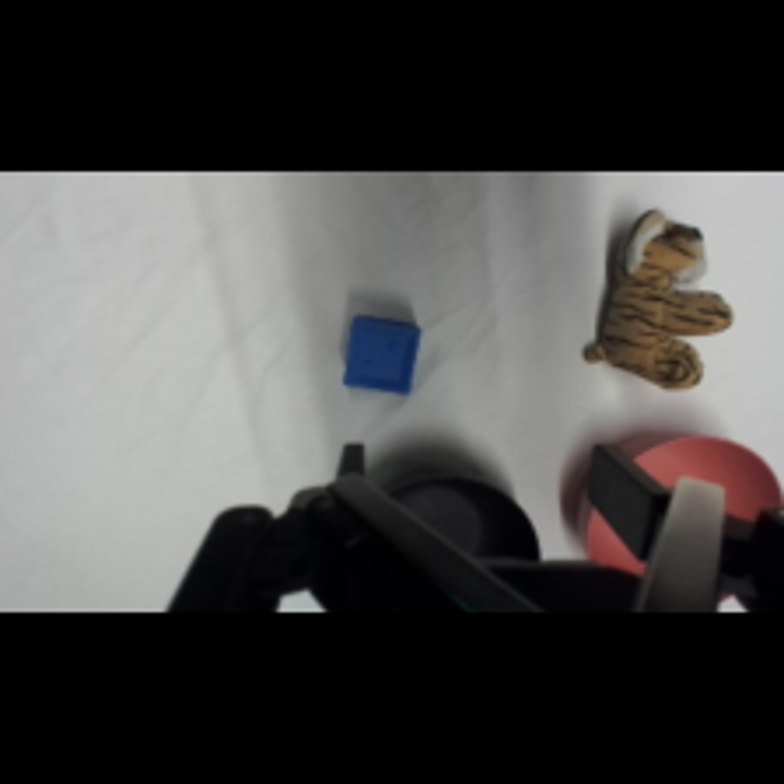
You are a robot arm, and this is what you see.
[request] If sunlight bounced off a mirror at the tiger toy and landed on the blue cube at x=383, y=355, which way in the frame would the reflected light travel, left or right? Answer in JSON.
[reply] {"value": "left"}
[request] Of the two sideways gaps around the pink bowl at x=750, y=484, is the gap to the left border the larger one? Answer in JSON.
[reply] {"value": "yes"}
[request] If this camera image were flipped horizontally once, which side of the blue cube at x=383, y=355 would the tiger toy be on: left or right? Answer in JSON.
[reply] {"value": "left"}
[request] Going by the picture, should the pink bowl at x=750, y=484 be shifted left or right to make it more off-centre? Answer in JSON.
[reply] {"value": "right"}
